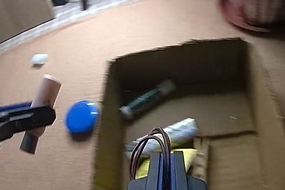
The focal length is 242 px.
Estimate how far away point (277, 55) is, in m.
0.31
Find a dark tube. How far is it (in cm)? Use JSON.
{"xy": [149, 95], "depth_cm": 28.6}
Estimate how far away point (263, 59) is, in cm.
31.2
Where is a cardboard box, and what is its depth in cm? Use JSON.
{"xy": [176, 48], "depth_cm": 26.4}
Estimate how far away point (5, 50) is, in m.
0.46
